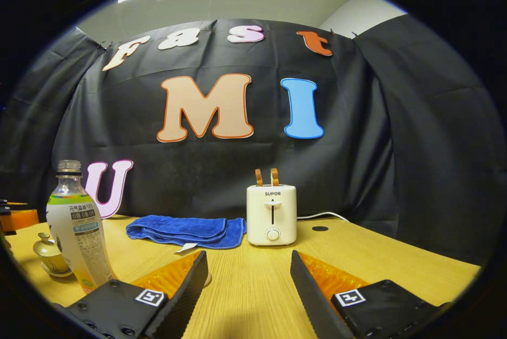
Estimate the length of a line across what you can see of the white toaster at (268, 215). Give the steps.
True size ≈ 12.5 cm
Opposite edges: (246, 215), (296, 215)
Size in the image = 296 - 246 = 50 px
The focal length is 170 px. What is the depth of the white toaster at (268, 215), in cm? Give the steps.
Distance from the camera = focal length * true size / size in the image = 170 * 12.5 / 50 = 42.5 cm
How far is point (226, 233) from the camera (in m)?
0.495
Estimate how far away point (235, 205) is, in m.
0.679
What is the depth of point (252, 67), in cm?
62.3
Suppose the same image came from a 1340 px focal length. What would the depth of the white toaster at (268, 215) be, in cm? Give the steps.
Distance from the camera = focal length * true size / size in the image = 1340 * 12.5 / 50 = 335.0 cm
